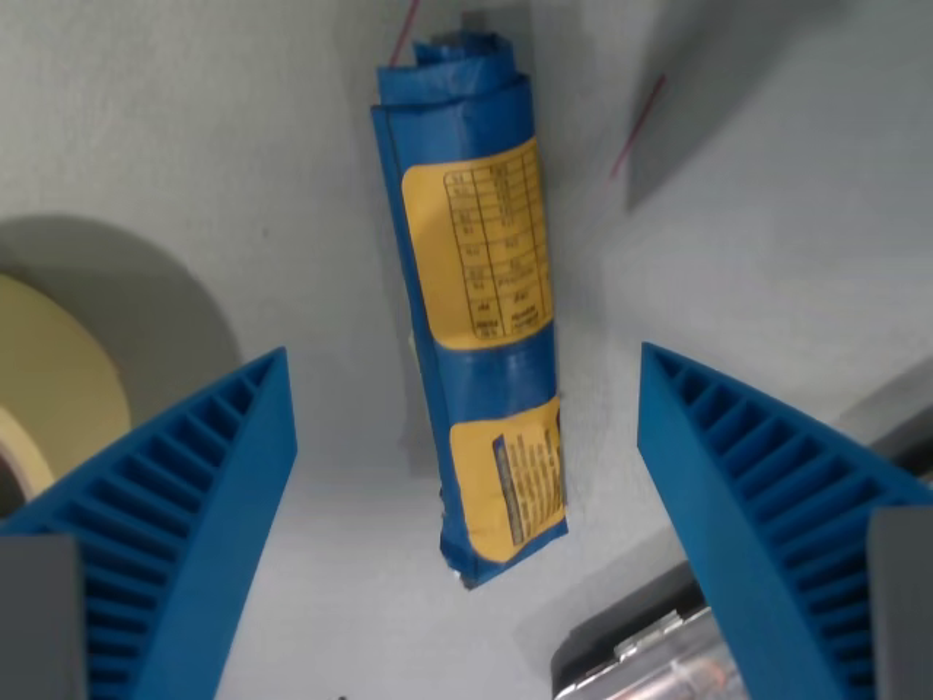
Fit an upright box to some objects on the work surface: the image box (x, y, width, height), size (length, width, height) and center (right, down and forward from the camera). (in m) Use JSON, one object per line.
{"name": "blue wrapped package", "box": [372, 34, 195, 552], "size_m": [0.148, 0.038, 0.030], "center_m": [0.005, -0.006, 0.243]}

